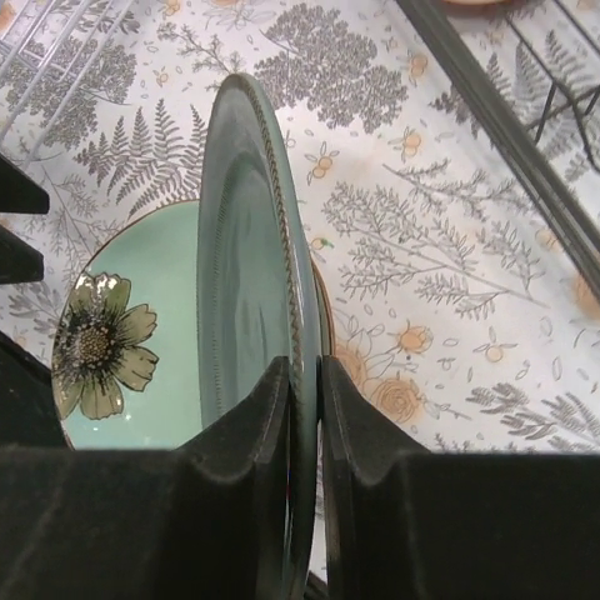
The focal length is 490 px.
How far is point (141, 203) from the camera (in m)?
0.377
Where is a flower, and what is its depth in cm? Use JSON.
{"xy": [99, 353], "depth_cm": 33.9}
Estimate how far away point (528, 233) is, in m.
0.298
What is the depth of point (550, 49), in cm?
31.5
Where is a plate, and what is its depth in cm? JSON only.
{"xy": [256, 290], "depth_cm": 21.7}
